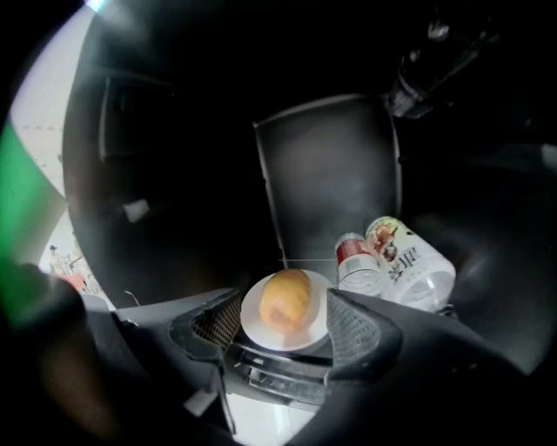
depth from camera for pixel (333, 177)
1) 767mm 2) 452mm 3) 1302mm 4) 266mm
4
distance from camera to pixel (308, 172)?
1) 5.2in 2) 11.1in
2
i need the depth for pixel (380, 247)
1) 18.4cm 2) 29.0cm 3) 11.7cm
1
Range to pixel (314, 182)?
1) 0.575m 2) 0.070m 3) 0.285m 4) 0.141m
3
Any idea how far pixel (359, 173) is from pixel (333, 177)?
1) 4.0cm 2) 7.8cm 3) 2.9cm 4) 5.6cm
4
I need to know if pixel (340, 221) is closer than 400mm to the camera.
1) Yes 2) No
1
